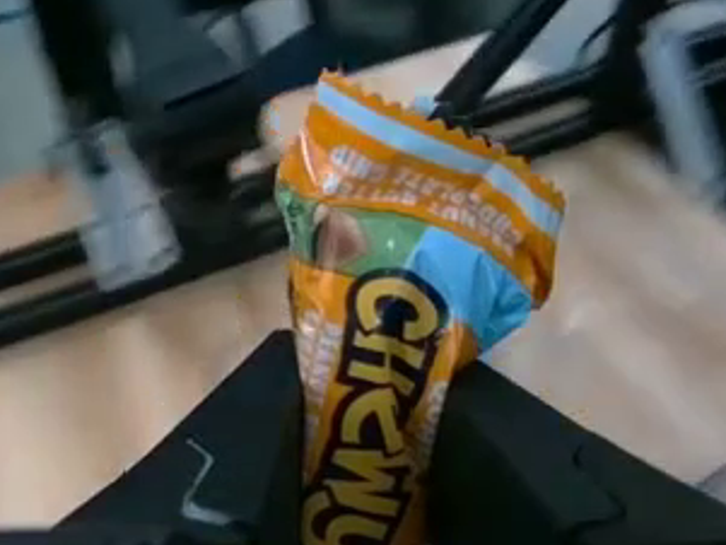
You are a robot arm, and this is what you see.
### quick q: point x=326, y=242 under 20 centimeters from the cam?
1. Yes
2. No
1

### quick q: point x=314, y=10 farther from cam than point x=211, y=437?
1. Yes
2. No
1

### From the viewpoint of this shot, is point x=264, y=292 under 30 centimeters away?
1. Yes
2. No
2

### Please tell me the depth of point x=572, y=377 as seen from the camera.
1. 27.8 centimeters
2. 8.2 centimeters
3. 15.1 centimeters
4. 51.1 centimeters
4

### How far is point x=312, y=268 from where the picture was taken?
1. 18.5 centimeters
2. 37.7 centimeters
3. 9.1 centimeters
3

